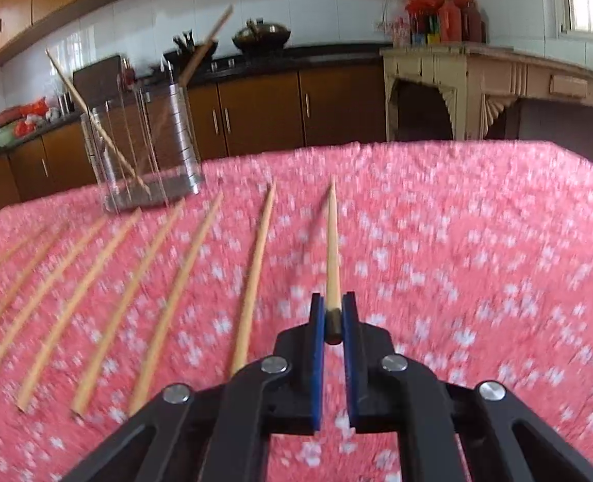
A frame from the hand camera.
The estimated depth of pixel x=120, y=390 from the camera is 149 mm.
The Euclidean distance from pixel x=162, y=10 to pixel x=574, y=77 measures 2194 mm.
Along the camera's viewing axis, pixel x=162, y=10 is 1512 mm out.
